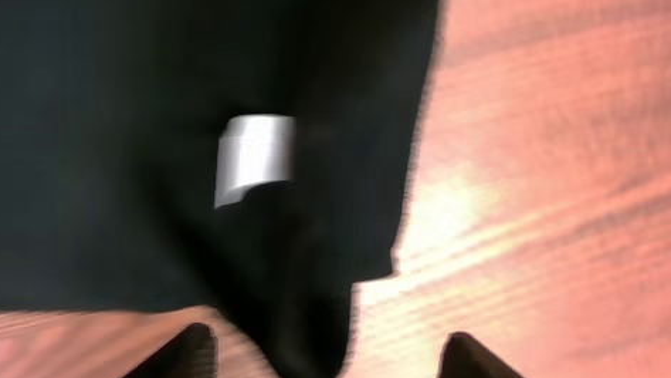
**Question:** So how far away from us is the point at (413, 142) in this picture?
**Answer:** 213 mm.

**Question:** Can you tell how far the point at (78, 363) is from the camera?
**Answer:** 267 mm.

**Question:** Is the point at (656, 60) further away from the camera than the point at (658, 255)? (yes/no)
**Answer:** No.

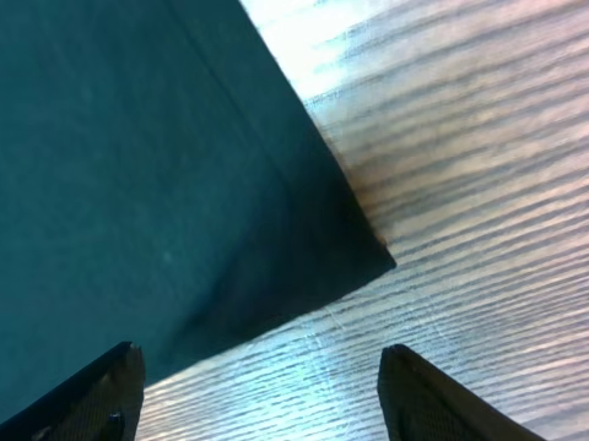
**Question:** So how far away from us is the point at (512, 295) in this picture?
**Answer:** 141 mm.

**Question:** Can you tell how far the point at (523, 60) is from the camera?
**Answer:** 124 mm.

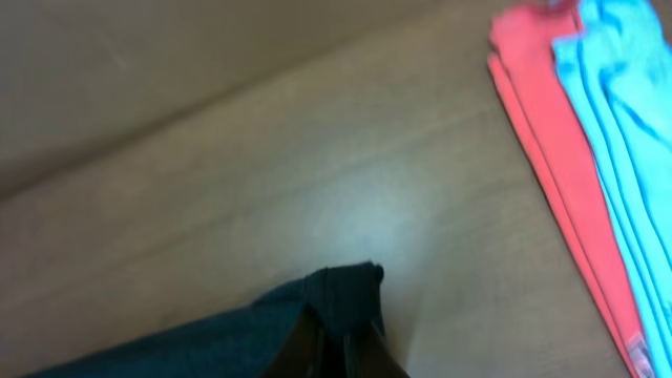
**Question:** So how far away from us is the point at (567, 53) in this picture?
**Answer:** 377 mm.

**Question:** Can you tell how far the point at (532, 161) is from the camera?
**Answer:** 380 mm.

